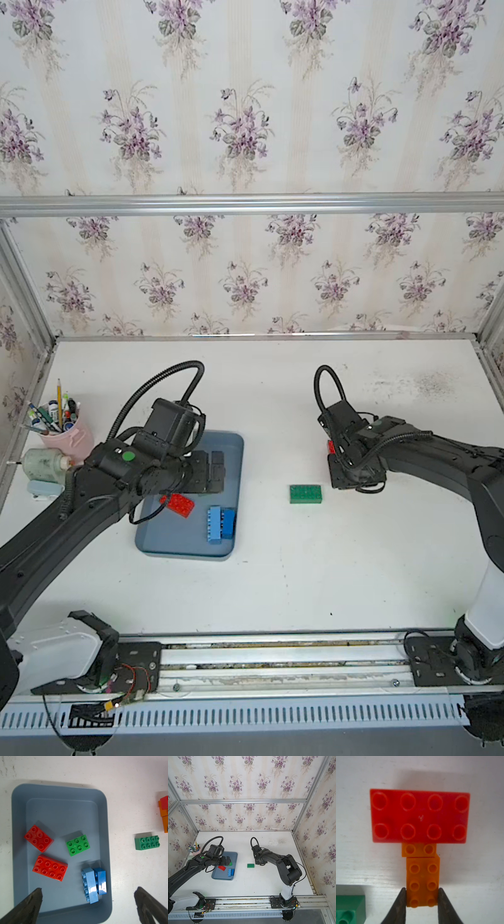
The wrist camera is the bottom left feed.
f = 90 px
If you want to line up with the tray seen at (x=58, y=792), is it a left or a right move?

Left, I think.

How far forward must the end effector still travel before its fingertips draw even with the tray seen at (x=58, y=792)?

Looks like 16.4 cm.

